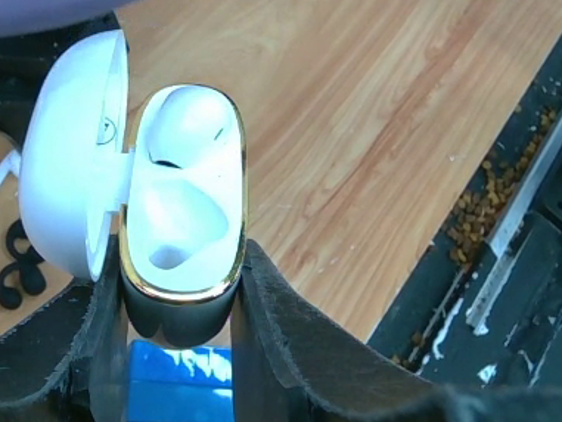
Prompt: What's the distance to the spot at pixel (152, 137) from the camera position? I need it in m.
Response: Approximately 0.119 meters

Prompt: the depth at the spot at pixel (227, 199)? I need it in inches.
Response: Approximately 4.5 inches

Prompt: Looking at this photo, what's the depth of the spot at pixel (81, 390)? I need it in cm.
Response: Approximately 6.9 centimeters

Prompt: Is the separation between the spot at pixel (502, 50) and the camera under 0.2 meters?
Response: No

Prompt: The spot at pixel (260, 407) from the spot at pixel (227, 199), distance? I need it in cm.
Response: Approximately 3.9 centimeters

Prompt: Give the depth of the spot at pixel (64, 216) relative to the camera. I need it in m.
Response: Approximately 0.096 meters

